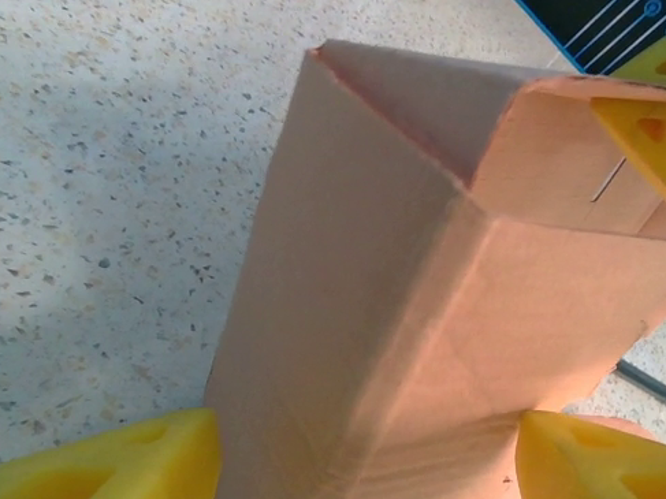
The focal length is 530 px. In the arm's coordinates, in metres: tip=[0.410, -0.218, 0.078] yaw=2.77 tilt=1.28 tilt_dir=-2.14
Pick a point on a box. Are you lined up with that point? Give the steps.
Box: at (386, 326)
Where the gripper would land if lowered vertically: (366, 438)
Offset right in the picture ≈ -0.017 m (measured parallel to the ground, though from here the point appears right of the landing spot)
Offset up in the picture ≈ 0.001 m
Picture right, in the arm's axes = (cos(yaw), sin(yaw)) = (cos(2.77), sin(2.77)) = (-0.932, 0.363)
Picture up, in the arm's axes = (-sin(yaw), cos(yaw)) = (-0.363, -0.932)
Move = offset right * picture right + offset up * picture up = -0.017 * (-0.932, 0.363) + 0.001 * (-0.363, -0.932) = (0.015, -0.007) m
Goal = tip + move = (0.410, -0.218) + (0.015, -0.007) = (0.425, -0.225) m
Distance to move = sqrt(0.015^2 + (-0.007)^2) = 0.017 m
Lined up (within 0.02 m)? 0.017 < 0.02, so yes
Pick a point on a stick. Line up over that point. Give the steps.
Stick: at (659, 388)
Where the gripper would land if lowered vertically: (366, 438)
Offset right in the picture ≈ 0.237 m
Offset up in the picture ≈ 0.107 m
Picture right, in the arm's axes = (cos(yaw), sin(yaw)) = (cos(2.77), sin(2.77)) = (-0.932, 0.363)
Picture up, in the arm's axes = (-sin(yaw), cos(yaw)) = (-0.363, -0.932)
Move = offset right * picture right + offset up * picture up = 0.237 * (-0.932, 0.363) + 0.107 * (-0.363, -0.932) = (-0.260, -0.014) m
Goal = tip + move = (0.410, -0.218) + (-0.260, -0.014) = (0.150, -0.232) m
Distance to move = sqrt((-0.260)^2 + (-0.014)^2) = 0.260 m
Lined up before moving (within 0.02 m)? 0.260 >= 0.02, so no
